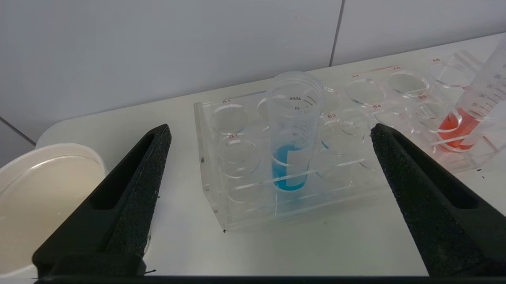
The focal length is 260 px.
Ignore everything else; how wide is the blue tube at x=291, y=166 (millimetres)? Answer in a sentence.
The width of the blue tube at x=291, y=166 is 30 millimetres.
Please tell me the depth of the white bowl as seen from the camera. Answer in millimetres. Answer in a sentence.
From the lens, the white bowl is about 180 millimetres away.
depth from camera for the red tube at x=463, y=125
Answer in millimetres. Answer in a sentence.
By my estimate, the red tube at x=463, y=125 is 192 millimetres from the camera.
